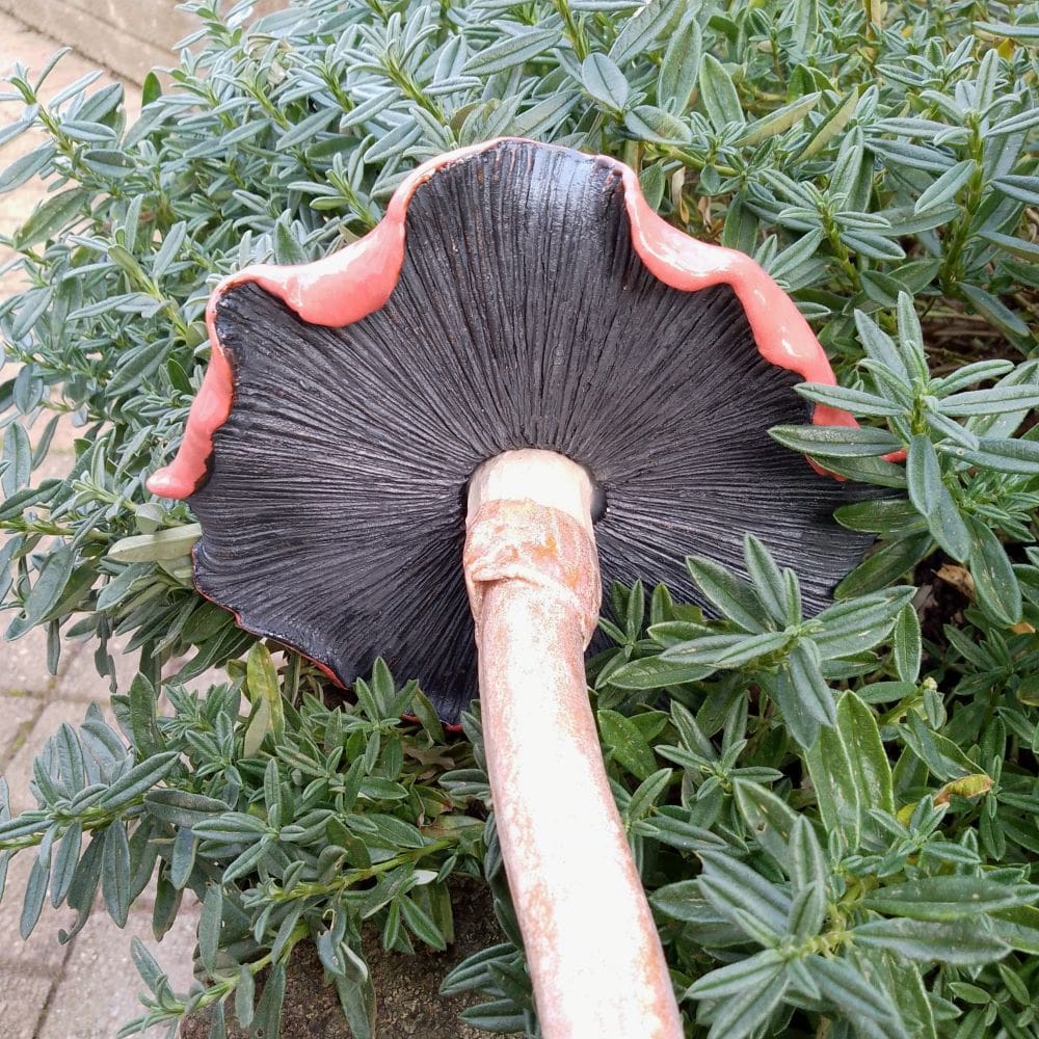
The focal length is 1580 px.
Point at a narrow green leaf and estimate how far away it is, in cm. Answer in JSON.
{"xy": [932, 941], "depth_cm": 33.3}
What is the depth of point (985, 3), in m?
0.562
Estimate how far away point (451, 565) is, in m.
0.522
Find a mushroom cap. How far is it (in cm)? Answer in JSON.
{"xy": [482, 390], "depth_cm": 43.4}
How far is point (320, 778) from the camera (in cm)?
44.2
